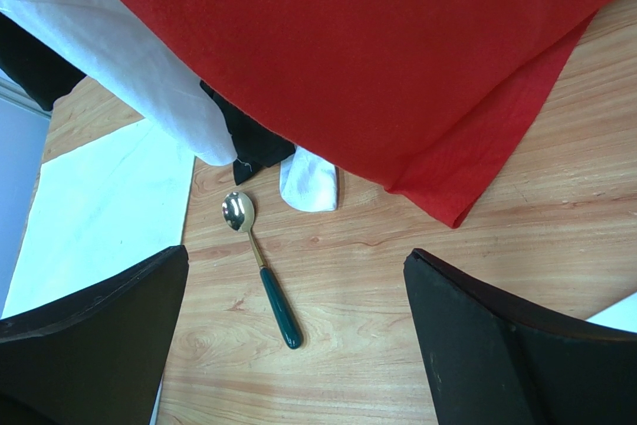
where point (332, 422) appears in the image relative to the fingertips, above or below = below
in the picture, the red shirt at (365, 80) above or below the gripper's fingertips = above
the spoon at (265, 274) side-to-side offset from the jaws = left by 3.0cm
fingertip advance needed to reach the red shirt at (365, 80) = 10.3cm
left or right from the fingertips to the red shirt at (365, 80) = right
